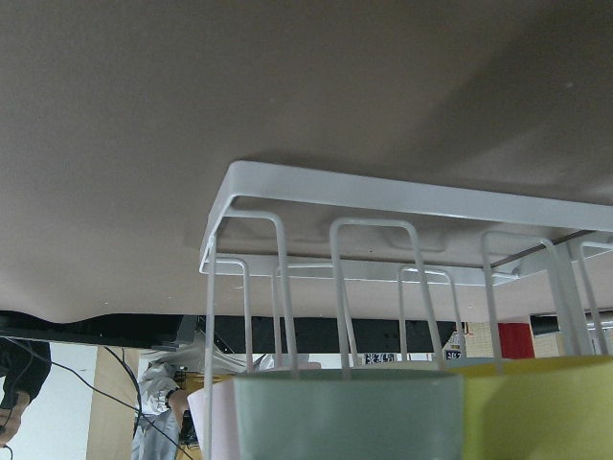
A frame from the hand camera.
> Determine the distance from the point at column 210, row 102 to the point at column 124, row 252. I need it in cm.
18.0 cm.
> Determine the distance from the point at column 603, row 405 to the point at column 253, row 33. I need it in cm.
15.6 cm.
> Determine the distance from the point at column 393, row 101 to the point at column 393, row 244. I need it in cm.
15.5 cm.
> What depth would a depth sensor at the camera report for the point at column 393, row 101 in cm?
13.6 cm.
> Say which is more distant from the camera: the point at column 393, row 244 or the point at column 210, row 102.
The point at column 393, row 244.
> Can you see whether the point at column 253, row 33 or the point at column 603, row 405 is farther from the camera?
The point at column 603, row 405.
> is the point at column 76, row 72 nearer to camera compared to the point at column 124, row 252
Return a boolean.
True
